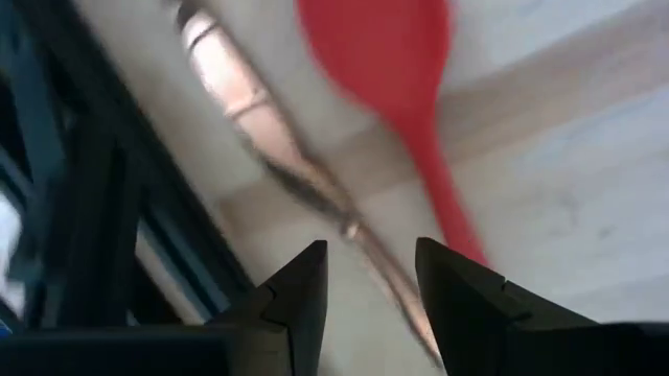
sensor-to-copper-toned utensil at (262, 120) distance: 136 mm.
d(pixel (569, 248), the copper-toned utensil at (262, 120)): 126 mm.
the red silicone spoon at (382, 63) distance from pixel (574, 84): 61 mm.
